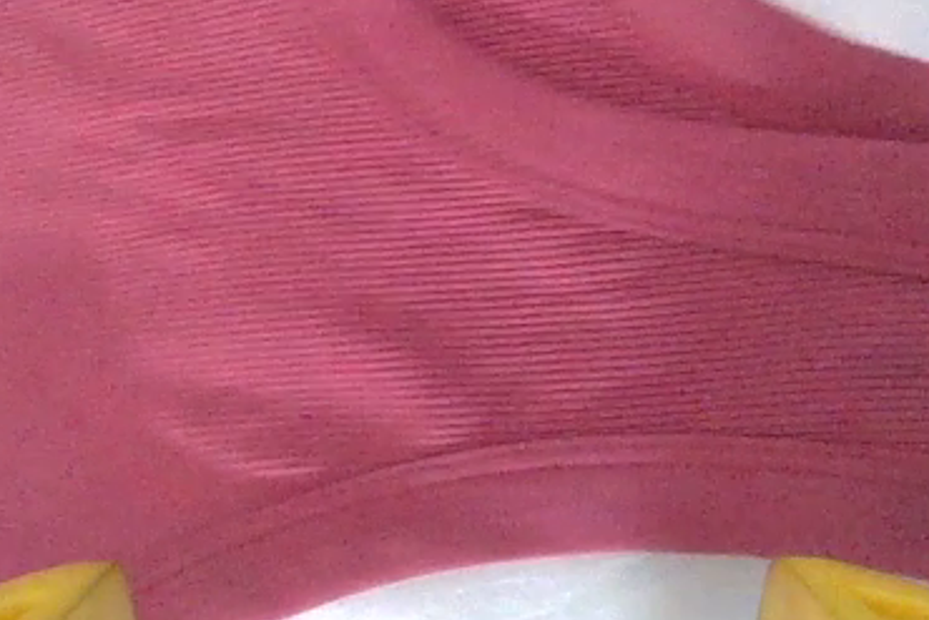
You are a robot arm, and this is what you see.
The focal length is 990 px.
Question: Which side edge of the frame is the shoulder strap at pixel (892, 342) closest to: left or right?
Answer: right

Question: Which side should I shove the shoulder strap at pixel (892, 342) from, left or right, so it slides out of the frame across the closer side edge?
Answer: left

